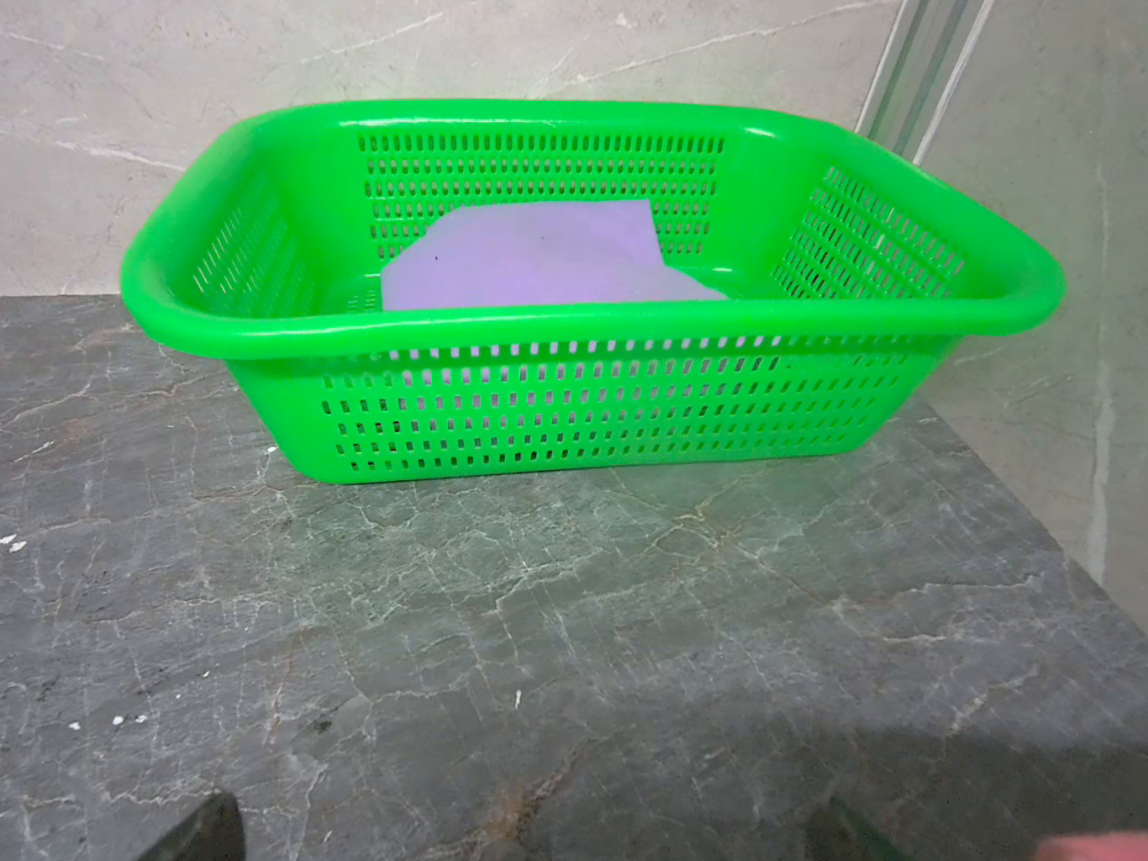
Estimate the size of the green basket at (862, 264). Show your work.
Actual size ≈ 34.3 cm
Edge pixels: (129, 306), (1044, 251)
Size in the image = sqrt((1044 - 129)^2 + (306 - 251)^2) = 917 px
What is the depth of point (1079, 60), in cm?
29.2
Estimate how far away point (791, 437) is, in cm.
26.4
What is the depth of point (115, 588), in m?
0.226
